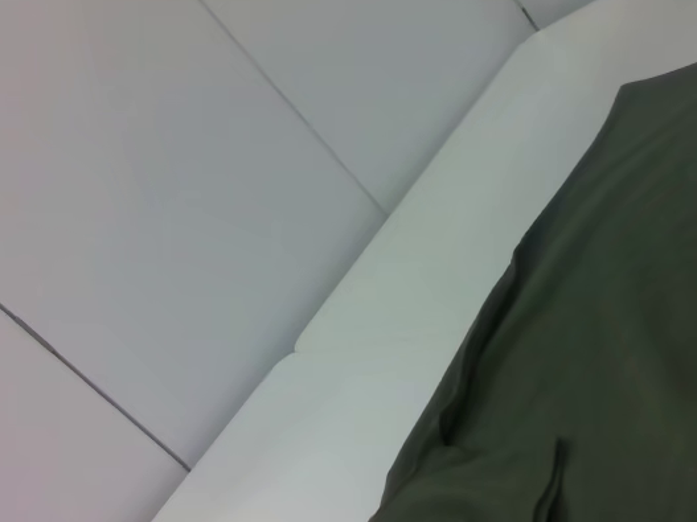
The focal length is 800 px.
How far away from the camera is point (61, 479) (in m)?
0.775

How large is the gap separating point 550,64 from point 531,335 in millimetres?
541

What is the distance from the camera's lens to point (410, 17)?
3.450 ft

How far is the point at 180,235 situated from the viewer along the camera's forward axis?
0.863m

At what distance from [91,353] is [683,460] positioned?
598 mm

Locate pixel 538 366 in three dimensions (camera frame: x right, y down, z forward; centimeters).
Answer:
(12.1, 6.7, 50.4)

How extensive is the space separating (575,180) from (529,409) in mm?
259

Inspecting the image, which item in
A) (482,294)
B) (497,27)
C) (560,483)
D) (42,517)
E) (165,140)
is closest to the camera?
(560,483)

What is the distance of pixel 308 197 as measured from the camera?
3.130 feet

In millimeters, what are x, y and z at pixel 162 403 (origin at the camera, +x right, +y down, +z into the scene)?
(-193, 148, 833)

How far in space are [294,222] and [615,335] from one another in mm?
523

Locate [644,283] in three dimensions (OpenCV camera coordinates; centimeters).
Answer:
(18.3, 1.4, 49.3)

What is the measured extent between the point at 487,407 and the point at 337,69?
0.590m

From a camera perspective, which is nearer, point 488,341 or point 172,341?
point 488,341

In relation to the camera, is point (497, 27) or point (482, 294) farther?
point (497, 27)

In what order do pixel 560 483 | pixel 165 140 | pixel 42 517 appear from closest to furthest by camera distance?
pixel 560 483 < pixel 42 517 < pixel 165 140

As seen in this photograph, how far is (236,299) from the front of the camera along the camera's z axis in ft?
2.918

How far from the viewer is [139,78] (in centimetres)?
85.3

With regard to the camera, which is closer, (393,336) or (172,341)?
(393,336)

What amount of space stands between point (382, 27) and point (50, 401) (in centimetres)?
59.8

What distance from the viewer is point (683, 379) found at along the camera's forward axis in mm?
406

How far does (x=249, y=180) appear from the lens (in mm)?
913

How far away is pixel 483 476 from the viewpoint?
448 mm
